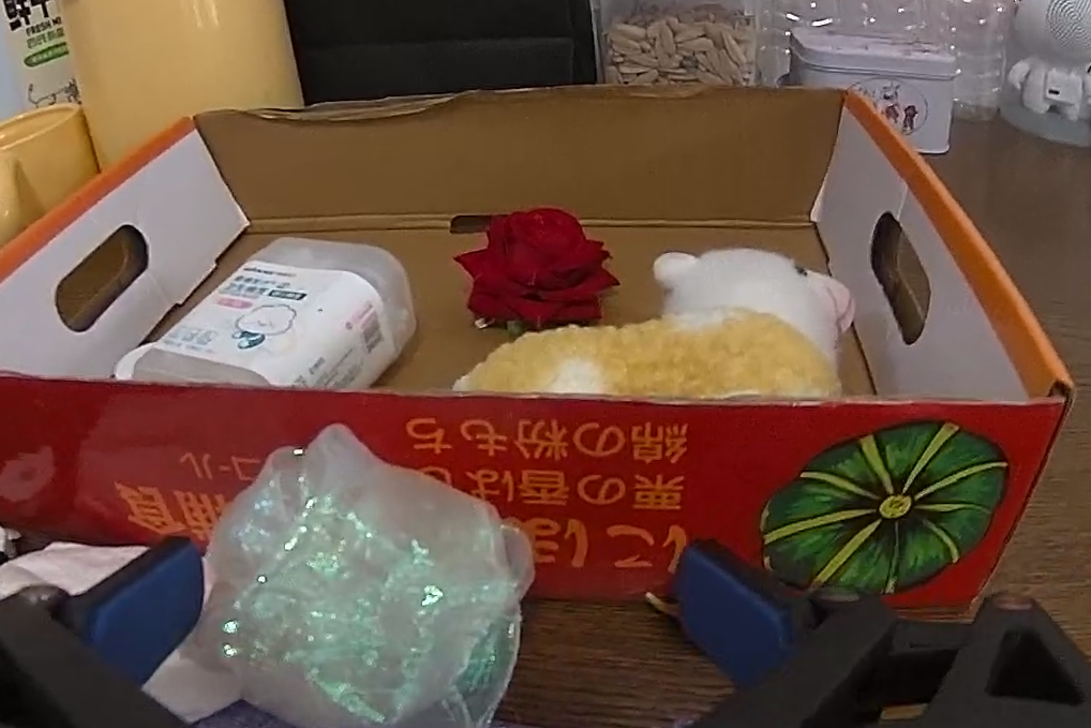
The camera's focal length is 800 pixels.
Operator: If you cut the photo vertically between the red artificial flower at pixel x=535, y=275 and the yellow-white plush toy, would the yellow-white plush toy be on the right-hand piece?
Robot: yes
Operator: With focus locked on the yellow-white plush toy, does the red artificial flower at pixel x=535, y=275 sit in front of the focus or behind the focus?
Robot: behind the focus
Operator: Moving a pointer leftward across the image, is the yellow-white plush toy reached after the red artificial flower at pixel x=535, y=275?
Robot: no
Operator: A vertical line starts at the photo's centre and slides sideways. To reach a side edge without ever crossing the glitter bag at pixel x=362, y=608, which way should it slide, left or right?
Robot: right
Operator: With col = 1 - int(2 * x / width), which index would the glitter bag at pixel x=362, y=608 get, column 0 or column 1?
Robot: column 1
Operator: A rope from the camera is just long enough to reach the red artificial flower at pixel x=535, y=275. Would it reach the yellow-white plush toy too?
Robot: yes
